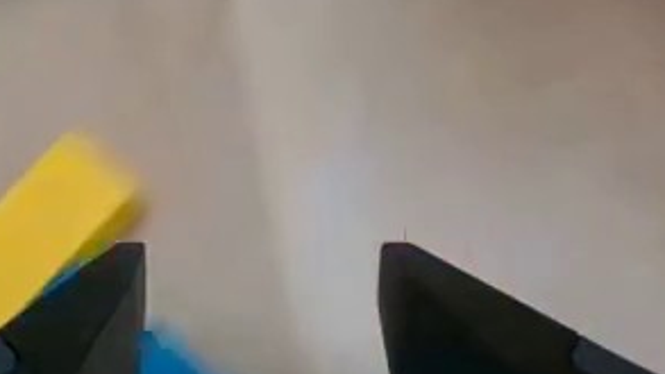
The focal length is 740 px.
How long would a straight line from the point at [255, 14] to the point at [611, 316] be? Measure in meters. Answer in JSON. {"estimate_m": 0.12}
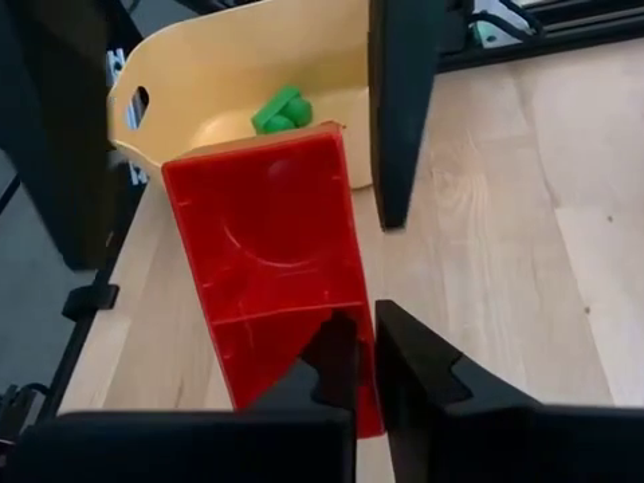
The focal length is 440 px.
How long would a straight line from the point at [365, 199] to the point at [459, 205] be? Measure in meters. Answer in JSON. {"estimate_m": 0.09}
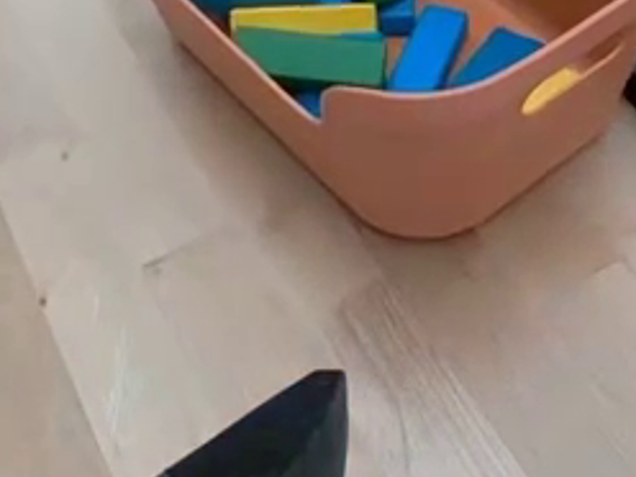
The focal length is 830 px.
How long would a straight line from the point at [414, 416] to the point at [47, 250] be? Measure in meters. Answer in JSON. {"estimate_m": 0.19}
